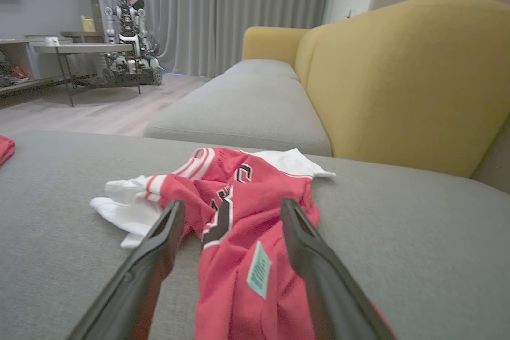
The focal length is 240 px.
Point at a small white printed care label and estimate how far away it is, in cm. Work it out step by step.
Location: (261, 263)
Edges: (255, 291), (262, 246)
Apparent size = √((262 − 255)² + (291 − 246)²) = 46 px
True size ≈ 3.1 cm
Depth = focal length × true size ÷ apparent size = 240 × 3.1 ÷ 46 = 16.2 cm
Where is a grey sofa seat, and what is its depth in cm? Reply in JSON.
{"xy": [431, 236], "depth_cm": 27.3}
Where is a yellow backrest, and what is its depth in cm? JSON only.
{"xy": [420, 65], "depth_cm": 46.1}
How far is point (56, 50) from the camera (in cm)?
178.1
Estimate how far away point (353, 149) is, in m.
0.601
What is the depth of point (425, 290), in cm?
21.4
